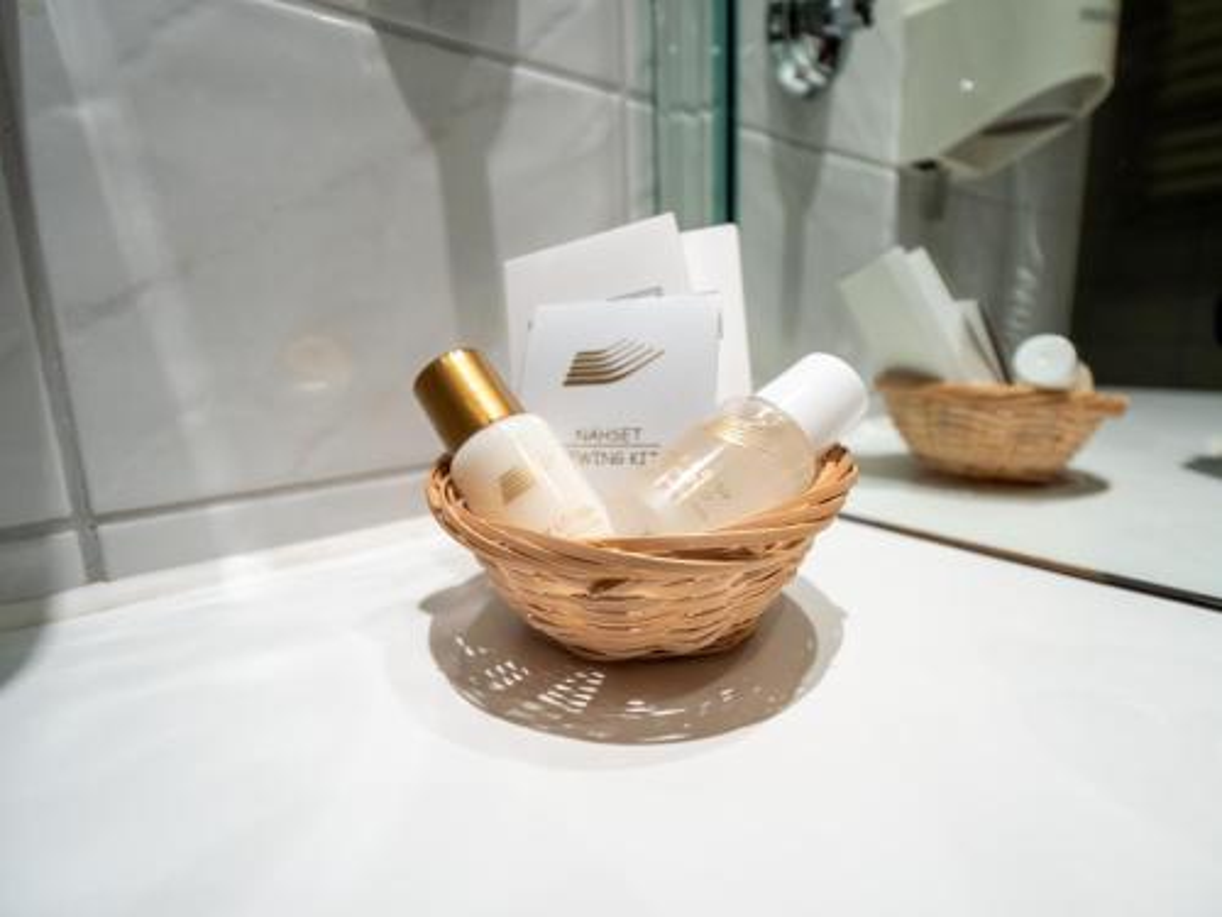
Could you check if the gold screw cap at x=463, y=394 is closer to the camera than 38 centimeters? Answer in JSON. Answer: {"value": true}
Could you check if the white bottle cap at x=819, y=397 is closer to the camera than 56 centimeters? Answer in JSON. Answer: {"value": true}
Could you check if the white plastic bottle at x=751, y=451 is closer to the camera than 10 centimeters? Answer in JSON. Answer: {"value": false}
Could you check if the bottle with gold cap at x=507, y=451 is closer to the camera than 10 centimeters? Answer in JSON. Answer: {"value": false}
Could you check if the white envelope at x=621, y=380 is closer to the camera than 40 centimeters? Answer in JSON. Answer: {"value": true}
